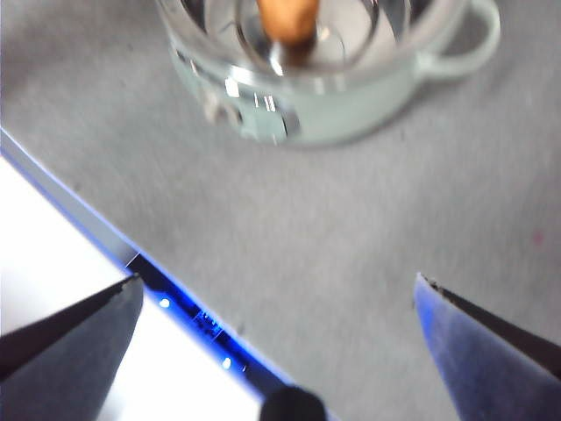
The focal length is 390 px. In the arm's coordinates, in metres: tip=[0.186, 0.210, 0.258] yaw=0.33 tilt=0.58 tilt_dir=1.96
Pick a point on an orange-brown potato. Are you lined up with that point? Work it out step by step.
Orange-brown potato: at (289, 19)
Spot straight below the gripper: (294, 290)
Error right in the picture ≈ -0.005 m
Error up in the picture ≈ 0.220 m
Picture right, in the arm's axes = (cos(yaw), sin(yaw)) = (cos(0.33), sin(0.33)) = (0.946, 0.324)
Picture up, in the arm's axes = (-sin(yaw), cos(yaw)) = (-0.324, 0.946)
Move = error right × picture right + error up × picture up = -0.005 × (0.946, 0.324) + 0.220 × (-0.324, 0.946) = (-0.076, 0.206) m
Target = tip + move = (0.186, 0.210) + (-0.076, 0.206) = (0.110, 0.416) m
Distance to move = √((-0.076)² + 0.206²) = 0.220 m
Lined up (within 0.02 m)? 0.220 ≥ 0.02, so no
